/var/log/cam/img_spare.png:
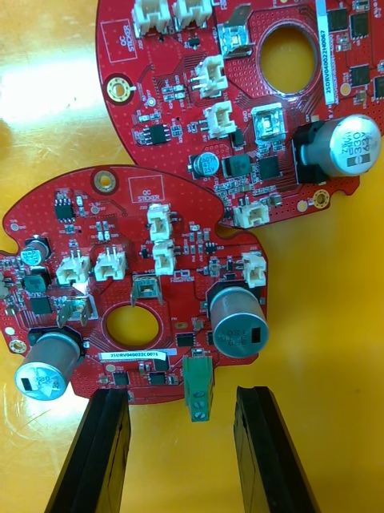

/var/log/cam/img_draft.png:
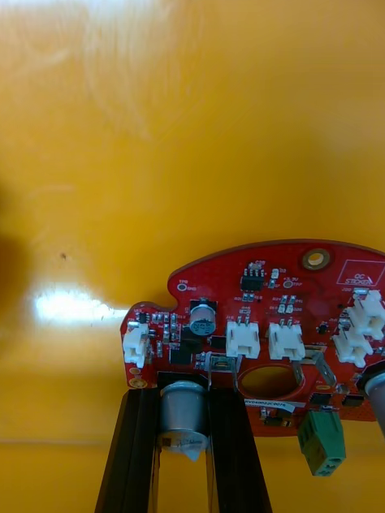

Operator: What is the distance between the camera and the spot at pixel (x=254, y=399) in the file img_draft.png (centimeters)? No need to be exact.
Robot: 10
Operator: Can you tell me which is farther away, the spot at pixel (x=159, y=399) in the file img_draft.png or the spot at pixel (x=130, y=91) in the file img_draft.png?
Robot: spot at pixel (x=159, y=399) in the file img_draft.png
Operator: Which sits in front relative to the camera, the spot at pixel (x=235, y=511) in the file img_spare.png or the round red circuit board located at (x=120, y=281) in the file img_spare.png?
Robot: round red circuit board located at (x=120, y=281) in the file img_spare.png
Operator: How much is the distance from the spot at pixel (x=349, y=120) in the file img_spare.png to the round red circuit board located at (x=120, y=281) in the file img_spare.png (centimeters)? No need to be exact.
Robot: 8
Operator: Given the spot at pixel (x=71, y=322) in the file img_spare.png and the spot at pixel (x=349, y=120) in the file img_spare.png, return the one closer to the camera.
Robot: spot at pixel (x=349, y=120) in the file img_spare.png
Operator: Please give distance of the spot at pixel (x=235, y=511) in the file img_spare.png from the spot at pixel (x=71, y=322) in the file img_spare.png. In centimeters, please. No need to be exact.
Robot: 12
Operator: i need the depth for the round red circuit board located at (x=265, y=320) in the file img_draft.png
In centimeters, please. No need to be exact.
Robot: 9
